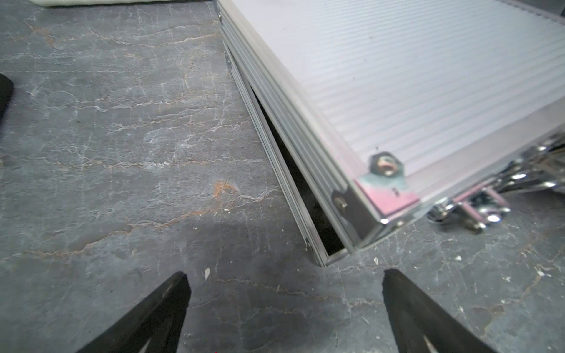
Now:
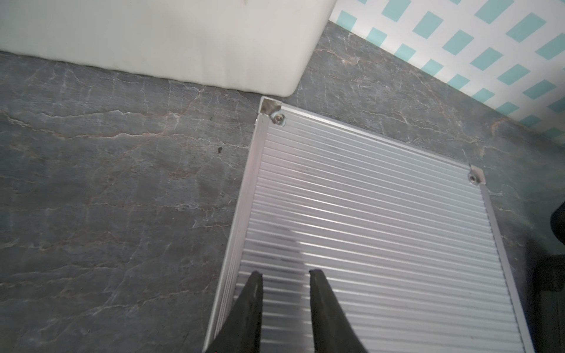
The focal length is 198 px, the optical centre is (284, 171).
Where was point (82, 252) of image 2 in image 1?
[191, 102]
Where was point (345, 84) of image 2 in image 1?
out of view
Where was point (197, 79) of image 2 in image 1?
out of view
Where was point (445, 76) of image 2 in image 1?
out of view
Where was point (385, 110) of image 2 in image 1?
out of view
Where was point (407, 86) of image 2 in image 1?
out of view
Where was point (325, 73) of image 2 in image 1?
out of view
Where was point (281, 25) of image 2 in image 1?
out of view
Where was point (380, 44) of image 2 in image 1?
out of view
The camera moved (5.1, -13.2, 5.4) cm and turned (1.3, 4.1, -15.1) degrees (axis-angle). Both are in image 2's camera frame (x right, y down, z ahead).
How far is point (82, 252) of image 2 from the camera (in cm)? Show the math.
Same point in image 1: (191, 102)
Lens distortion: small
Corrected for the turn = (191, 102) rotated by (-1.3, -4.1, 15.1) degrees = (196, 81)
Disparity in y = 81 - 252 = -171 px
Pixels from centre = 81 - 171 = -90 px
Depth = (focal length × move down - pixels from centre × move ahead) / disparity = (198 × (-13.2) - (-90) × 5.4) / (-171) = (-2613.6 - (-486)) / (-171) = -2127.6 / (-171) = 12.4 cm
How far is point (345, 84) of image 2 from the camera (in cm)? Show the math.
Same point in image 1: out of view, so can't triangulate
Depth ≈ 26.6 cm
